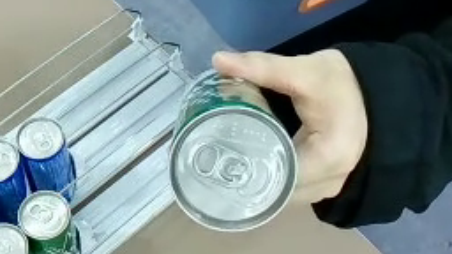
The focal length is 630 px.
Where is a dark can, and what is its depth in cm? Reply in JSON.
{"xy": [52, 166], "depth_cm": 66.4}
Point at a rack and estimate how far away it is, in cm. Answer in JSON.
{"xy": [113, 87], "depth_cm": 85.2}
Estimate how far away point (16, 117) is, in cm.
83.5
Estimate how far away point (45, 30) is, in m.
0.903
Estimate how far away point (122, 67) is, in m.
0.867
